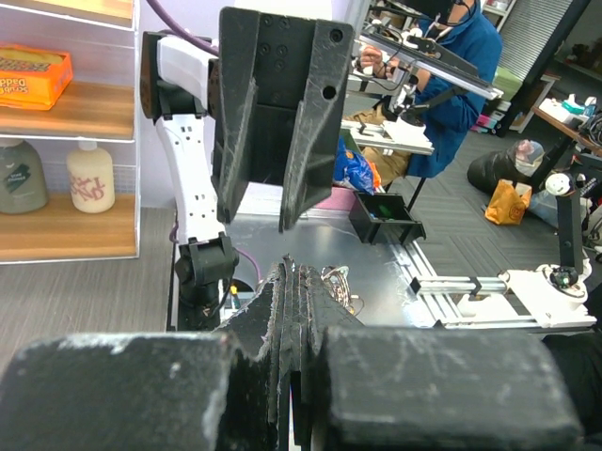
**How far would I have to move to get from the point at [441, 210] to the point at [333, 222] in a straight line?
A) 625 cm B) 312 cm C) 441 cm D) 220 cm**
D

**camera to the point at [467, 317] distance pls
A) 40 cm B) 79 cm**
B

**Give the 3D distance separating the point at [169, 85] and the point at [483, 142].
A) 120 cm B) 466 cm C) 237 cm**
B

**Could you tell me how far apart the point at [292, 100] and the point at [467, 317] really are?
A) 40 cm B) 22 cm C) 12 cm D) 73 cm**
D

